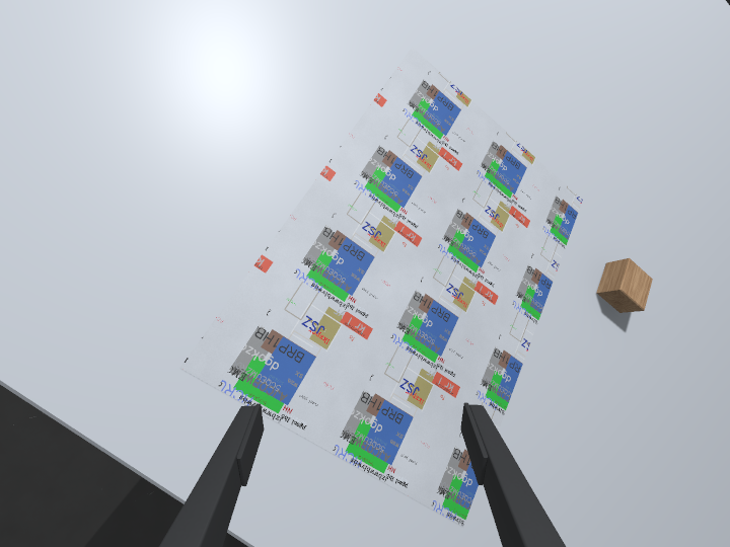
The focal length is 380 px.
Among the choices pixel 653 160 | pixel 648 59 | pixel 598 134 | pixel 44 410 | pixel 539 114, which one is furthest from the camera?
pixel 648 59

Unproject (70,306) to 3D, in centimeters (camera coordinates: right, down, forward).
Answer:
(-15.2, 1.7, 19.3)

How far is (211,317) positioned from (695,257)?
48.8 cm

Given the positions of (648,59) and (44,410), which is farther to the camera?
(648,59)

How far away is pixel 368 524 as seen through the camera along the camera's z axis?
229 millimetres

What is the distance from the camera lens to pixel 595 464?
0.997ft

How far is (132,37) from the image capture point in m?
0.229

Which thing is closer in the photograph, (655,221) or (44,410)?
(44,410)

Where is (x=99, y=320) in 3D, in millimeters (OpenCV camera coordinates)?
(-139, 25, 197)

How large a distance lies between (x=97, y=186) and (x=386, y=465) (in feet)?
0.779

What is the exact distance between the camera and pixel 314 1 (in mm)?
283

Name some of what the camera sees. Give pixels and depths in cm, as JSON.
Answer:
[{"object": "block", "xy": [625, 286], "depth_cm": 32.2}]

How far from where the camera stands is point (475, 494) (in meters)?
0.259

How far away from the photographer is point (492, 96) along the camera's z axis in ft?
1.101

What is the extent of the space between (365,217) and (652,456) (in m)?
0.328

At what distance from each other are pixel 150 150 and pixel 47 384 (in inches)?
5.34

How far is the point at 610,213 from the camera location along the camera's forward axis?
368mm

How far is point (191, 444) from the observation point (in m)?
0.202
